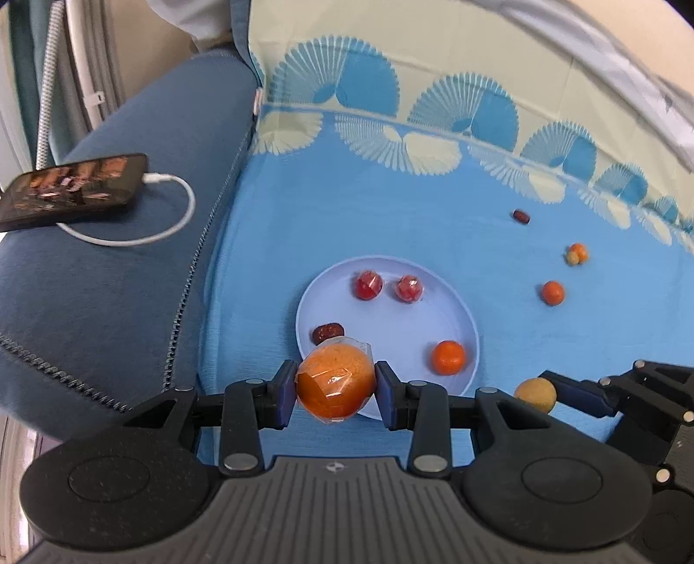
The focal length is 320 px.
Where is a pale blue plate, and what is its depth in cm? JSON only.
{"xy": [401, 332], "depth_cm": 35.4}
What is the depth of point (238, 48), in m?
0.48
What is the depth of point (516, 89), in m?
0.54
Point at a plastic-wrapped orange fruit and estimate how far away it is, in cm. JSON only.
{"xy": [336, 378], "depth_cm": 12.7}
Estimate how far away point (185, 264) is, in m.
0.30
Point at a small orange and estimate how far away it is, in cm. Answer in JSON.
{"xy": [449, 353], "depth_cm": 31.8}
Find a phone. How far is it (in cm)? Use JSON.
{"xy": [73, 191], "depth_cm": 19.1}
